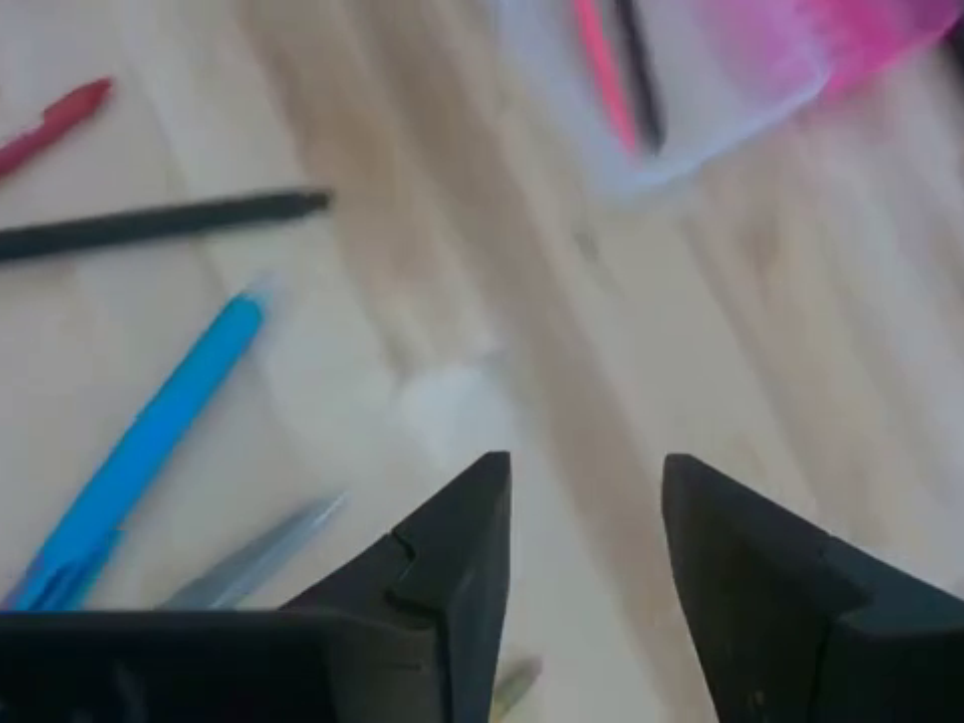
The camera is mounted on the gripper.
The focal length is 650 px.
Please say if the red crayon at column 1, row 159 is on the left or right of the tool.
Left, judging by the image.
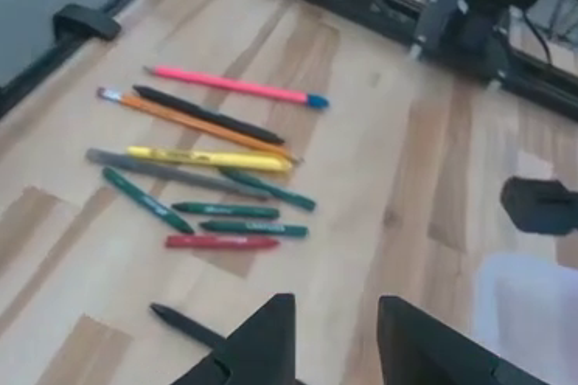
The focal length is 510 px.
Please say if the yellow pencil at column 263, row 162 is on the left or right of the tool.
Left, judging by the image.
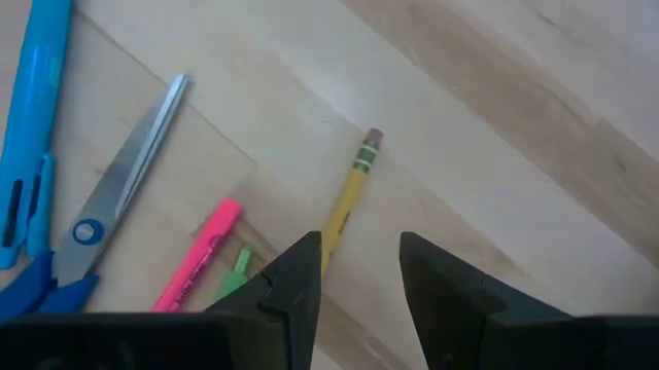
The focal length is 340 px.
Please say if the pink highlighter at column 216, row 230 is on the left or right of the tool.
Left, judging by the image.
